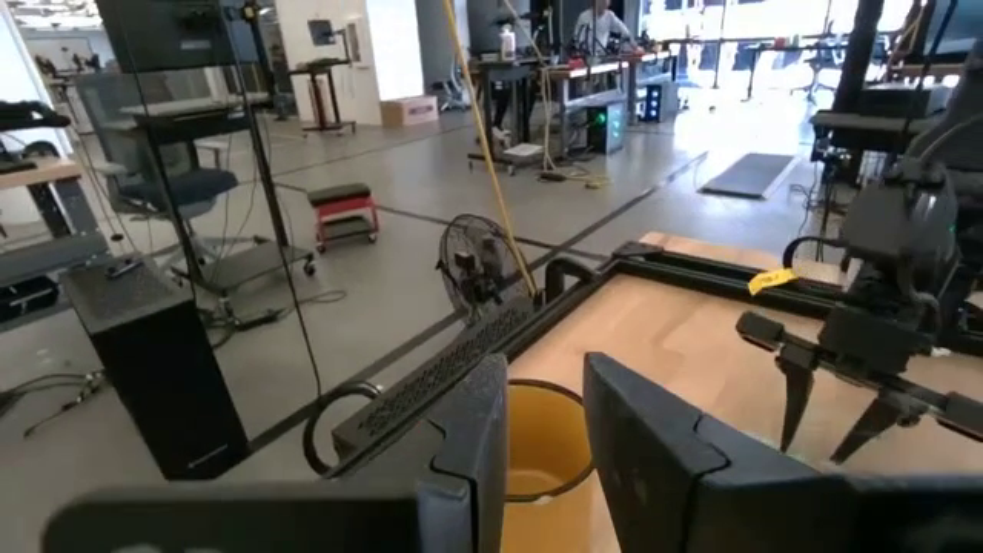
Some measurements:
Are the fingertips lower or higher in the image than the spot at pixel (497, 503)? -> higher
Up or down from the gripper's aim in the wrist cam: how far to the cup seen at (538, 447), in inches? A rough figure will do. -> 8 down
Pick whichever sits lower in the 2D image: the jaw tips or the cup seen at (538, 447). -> the cup seen at (538, 447)
